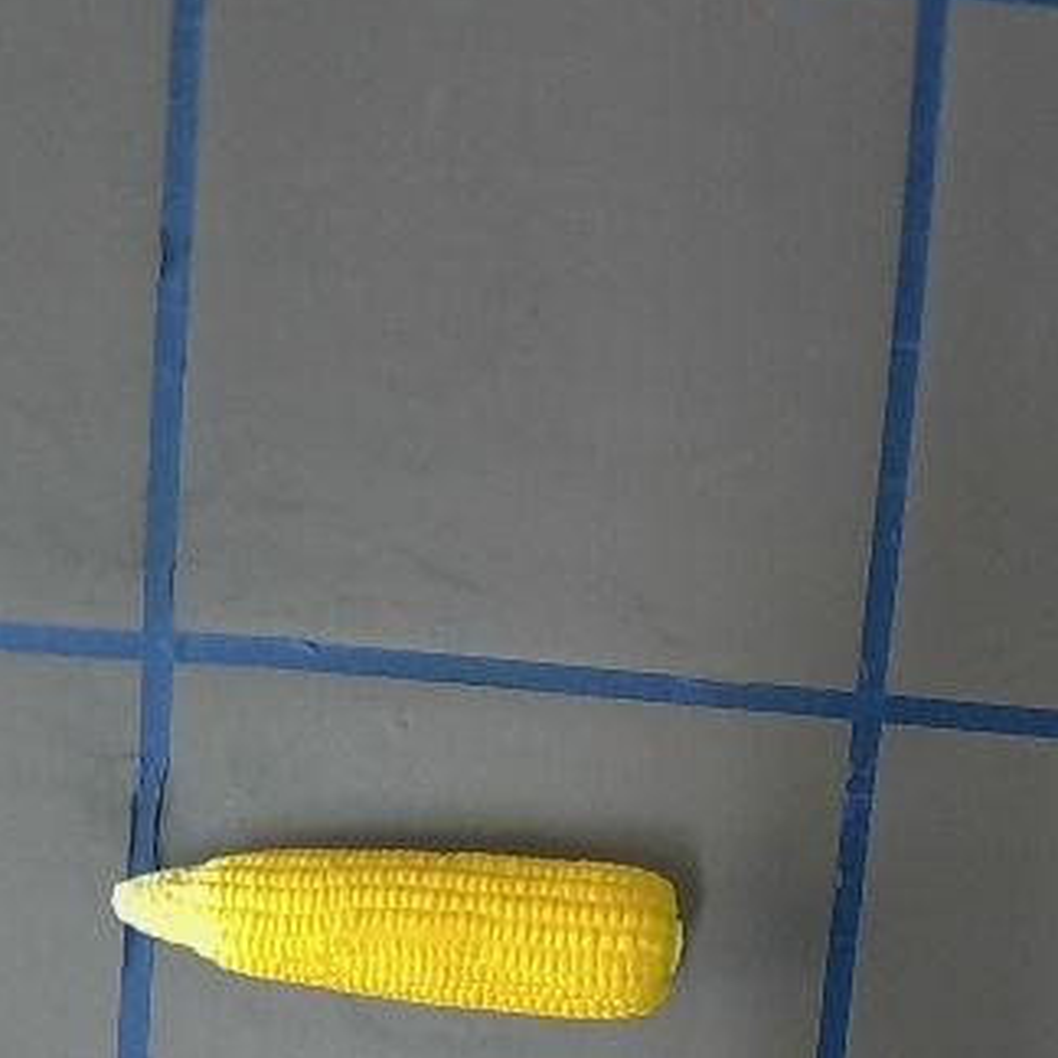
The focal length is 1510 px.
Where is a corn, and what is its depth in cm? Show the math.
Location: (511, 935)
Edge pixels: (114, 900), (681, 949)
Apparent span = sqrt((681 - 114)**2 + (949 - 900)**2) = 569 px
Real span ~ 18.5 cm
Distance from the camera = focal length * real span / apparent span = 1510 * 18.5 / 569 = 49.1 cm
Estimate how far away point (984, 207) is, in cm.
49.8
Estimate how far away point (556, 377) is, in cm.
50.0
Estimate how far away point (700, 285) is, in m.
0.50
